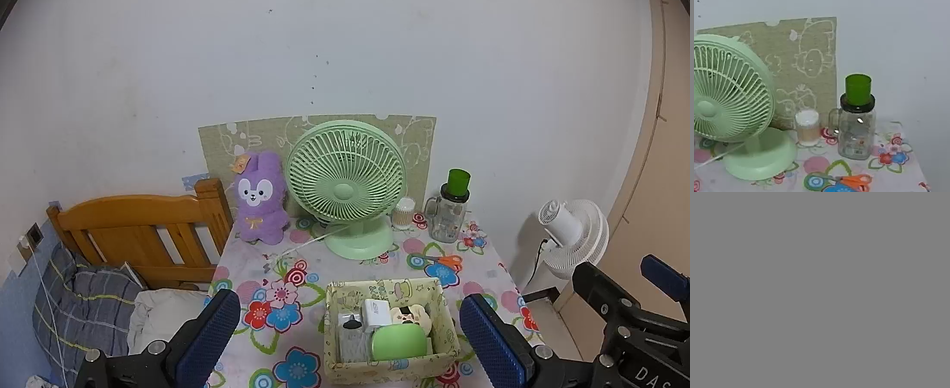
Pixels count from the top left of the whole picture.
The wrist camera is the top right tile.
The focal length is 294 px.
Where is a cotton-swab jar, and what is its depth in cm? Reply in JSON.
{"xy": [807, 127], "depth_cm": 66.9}
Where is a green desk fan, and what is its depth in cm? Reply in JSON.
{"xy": [723, 99], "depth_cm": 44.4}
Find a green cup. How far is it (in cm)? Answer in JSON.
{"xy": [858, 90], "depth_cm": 56.8}
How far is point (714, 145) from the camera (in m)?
0.71
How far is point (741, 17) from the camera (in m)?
0.59
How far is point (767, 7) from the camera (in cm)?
58.6
